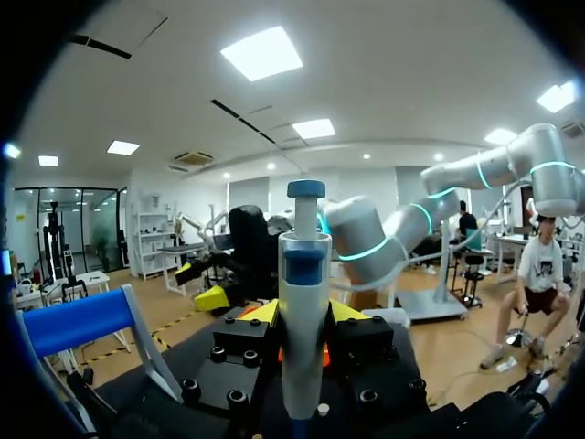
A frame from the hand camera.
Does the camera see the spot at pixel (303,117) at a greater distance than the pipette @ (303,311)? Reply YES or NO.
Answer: YES.
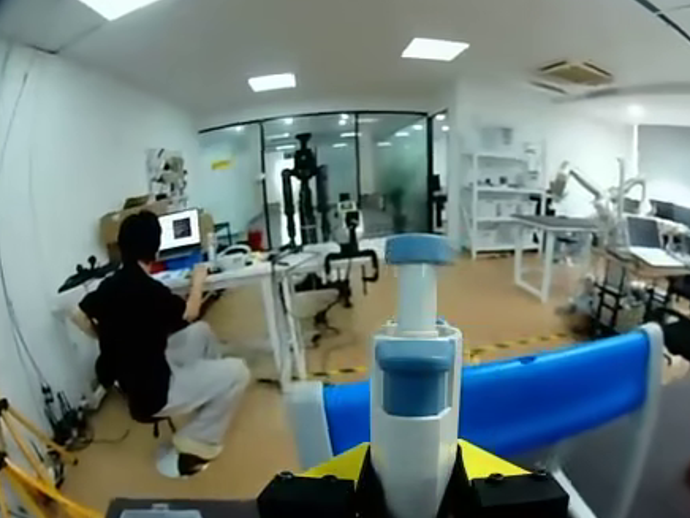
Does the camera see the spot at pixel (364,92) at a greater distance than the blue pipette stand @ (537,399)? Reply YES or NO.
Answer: YES.
